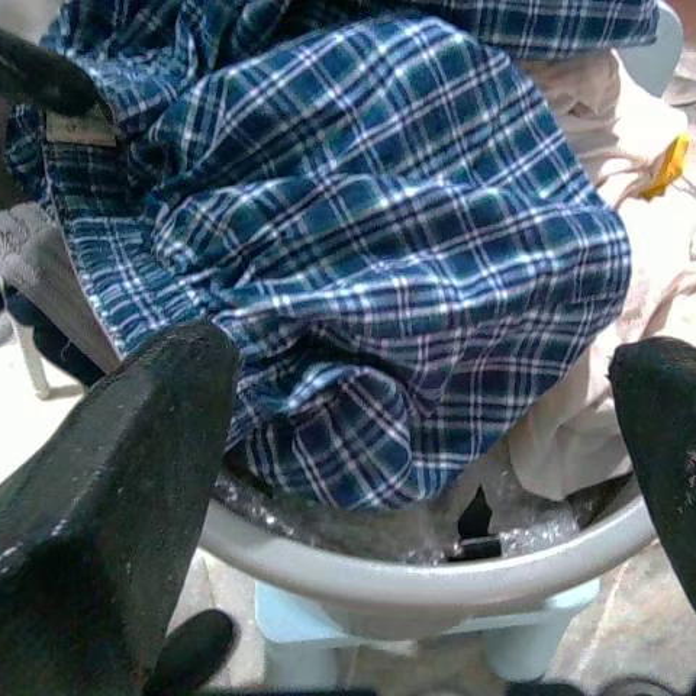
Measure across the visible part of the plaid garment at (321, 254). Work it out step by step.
Real size: about 21.0 cm
Opposite edges: (70, 254), (630, 254)
Size in pixels = 630 - 70 = 560 px
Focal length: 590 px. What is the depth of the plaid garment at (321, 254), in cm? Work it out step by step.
Depth = focal length * real size / size in pixels = 590 * 21.0 / 560 = 22.1 cm
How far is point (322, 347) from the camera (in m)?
0.204
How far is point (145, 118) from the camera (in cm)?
22.2
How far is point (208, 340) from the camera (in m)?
0.093
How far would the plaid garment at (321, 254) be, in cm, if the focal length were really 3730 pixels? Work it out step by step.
Depth = focal length * real size / size in pixels = 3730 * 21.0 / 560 = 139.9 cm
